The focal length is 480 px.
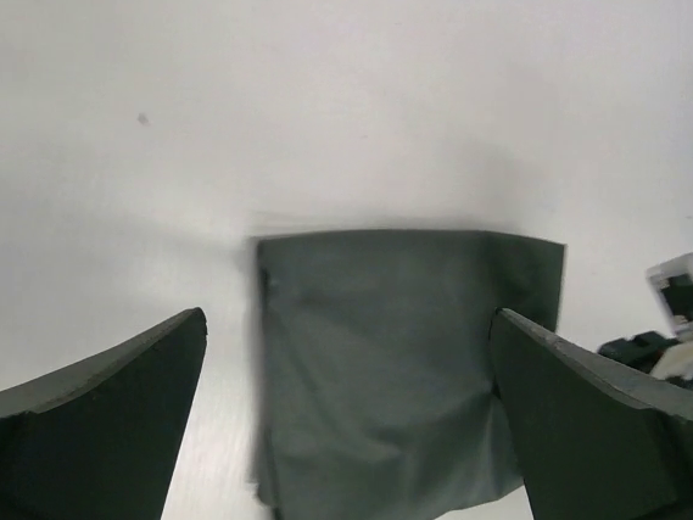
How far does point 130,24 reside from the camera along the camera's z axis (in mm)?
252

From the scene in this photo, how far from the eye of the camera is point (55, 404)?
0.252 feet

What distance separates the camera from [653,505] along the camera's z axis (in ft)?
0.225

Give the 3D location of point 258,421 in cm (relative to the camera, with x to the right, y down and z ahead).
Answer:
(-5.4, 9.9, 28.9)

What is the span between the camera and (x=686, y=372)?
9.58 inches

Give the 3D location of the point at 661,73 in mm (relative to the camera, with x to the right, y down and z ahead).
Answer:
(298, -176, 445)

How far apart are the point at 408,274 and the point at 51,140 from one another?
0.221 m

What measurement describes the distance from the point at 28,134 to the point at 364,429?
25.6 centimetres

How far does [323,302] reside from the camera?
30.3 centimetres

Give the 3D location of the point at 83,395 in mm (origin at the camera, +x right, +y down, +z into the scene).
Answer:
(-46, 24, 83)

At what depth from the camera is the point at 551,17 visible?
1.243 feet

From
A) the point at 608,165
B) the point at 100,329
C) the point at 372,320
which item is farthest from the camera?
the point at 608,165

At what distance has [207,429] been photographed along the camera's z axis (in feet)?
0.905

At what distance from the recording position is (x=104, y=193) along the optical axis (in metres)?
0.249

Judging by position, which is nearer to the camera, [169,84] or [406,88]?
[169,84]

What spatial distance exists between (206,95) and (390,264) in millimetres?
154

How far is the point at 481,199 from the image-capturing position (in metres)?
0.361

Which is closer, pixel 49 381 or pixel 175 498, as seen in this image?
pixel 49 381

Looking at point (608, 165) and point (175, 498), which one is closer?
point (175, 498)

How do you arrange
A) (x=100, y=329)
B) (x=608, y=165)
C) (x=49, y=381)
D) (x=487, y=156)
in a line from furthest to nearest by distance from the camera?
(x=608, y=165), (x=487, y=156), (x=100, y=329), (x=49, y=381)

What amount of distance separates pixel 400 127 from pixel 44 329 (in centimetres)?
24.4

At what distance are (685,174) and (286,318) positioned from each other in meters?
0.435

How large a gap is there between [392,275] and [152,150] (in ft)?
0.545
